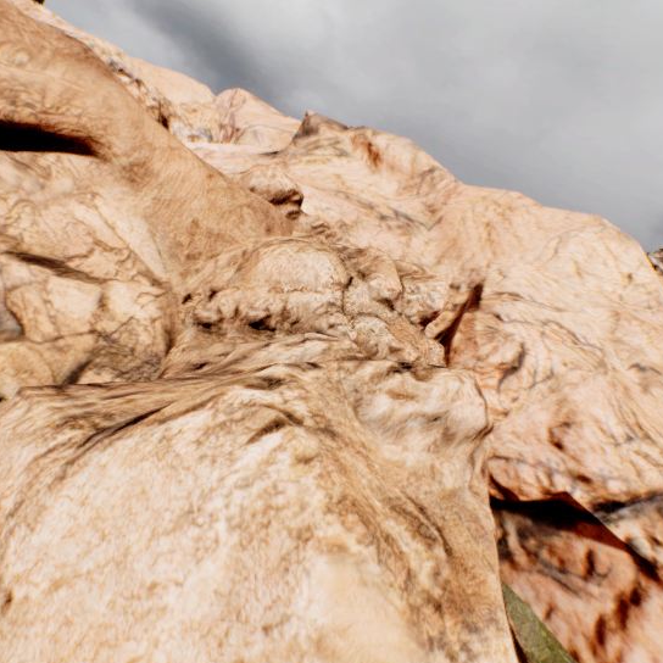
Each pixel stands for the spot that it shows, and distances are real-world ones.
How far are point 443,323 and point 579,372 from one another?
245 inches

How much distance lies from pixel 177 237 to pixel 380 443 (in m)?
10.3

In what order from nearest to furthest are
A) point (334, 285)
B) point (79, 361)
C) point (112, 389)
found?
point (112, 389)
point (79, 361)
point (334, 285)

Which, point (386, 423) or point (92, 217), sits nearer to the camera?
point (386, 423)

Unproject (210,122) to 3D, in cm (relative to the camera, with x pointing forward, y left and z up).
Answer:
(5190, 1623, 2798)

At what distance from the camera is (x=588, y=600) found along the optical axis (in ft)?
41.4

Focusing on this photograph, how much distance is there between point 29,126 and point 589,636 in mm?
22022

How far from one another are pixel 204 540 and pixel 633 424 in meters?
14.9

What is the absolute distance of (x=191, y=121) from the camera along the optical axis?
50.7 m

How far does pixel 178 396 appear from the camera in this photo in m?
6.41

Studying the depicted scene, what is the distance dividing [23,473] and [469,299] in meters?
17.6

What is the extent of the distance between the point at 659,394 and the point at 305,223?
15.4 meters

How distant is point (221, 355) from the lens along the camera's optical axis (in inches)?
399

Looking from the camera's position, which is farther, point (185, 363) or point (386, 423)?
point (185, 363)

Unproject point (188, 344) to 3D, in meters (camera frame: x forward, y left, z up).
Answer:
(11.46, 4.23, -0.37)

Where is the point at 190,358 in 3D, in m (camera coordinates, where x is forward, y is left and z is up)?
(10.59, 3.84, -0.74)

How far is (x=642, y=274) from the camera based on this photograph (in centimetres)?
1892

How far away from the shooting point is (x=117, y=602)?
136 inches

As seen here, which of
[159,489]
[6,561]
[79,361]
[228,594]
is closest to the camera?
[228,594]

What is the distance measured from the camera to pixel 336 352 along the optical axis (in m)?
8.50

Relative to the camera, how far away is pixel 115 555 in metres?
3.68

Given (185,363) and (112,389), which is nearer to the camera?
(112,389)

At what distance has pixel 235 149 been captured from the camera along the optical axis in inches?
1532
